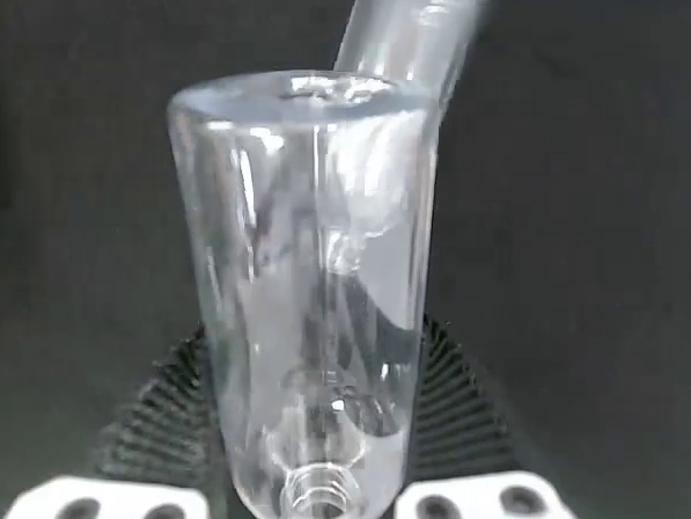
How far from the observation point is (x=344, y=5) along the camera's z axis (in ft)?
0.65

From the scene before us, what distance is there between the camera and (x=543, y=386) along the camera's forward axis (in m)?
0.22

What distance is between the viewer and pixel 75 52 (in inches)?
7.45

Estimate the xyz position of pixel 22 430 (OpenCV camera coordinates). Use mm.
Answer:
(-125, 66, 202)

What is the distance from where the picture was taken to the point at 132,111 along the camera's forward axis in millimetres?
193

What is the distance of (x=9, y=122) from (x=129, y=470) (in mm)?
160

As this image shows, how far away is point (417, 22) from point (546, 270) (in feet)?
0.36

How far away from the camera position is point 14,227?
0.633ft

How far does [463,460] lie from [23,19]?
0.20m

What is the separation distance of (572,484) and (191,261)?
187 mm

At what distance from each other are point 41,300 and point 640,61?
25.1 cm

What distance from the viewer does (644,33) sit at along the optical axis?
0.693 feet

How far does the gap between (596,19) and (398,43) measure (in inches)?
3.31

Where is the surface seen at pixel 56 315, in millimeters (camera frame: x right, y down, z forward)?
(-109, 21, 198)

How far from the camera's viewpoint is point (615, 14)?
21.1 centimetres

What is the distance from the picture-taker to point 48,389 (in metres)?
0.20

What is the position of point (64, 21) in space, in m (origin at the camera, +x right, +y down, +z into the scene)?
(-0.101, -0.085, 0.188)

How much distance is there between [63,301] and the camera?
0.650 ft
